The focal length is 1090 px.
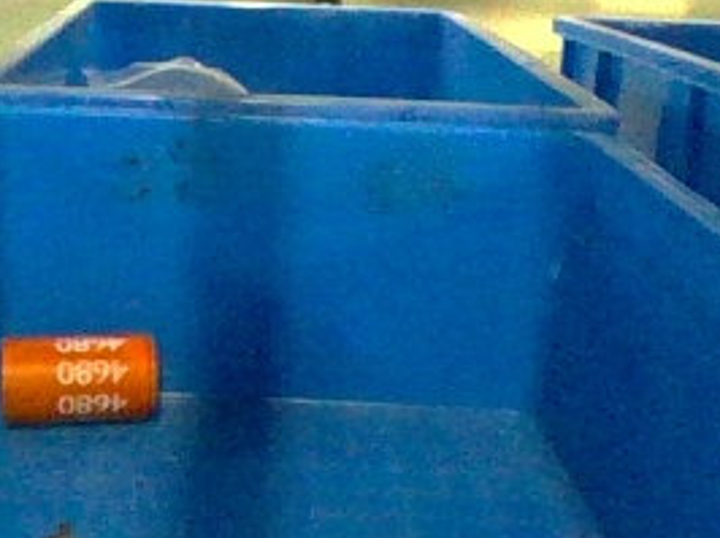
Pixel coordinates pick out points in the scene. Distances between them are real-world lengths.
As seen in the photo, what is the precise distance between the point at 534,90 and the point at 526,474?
0.892 ft

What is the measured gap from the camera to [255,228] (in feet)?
1.859

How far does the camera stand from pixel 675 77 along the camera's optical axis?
774mm

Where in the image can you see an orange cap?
[79,377]

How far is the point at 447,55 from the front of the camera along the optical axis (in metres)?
0.986

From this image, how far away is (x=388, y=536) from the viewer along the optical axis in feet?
1.598

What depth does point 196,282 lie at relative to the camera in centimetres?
57.1

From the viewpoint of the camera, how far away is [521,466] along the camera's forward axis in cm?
55.6

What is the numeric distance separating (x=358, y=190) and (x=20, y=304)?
7.34 inches

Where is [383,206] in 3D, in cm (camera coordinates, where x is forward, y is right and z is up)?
(57.0, 1.0, 3.1)

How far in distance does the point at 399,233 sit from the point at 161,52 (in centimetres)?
50.2

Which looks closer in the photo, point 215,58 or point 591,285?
point 591,285

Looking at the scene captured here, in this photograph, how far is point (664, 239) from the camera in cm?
45.4

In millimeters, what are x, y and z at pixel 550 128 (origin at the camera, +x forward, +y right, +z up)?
(569, 93, 70)

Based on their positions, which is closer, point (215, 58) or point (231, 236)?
point (231, 236)

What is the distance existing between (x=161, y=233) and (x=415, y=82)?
0.518 meters

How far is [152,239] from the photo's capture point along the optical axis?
56.0 centimetres
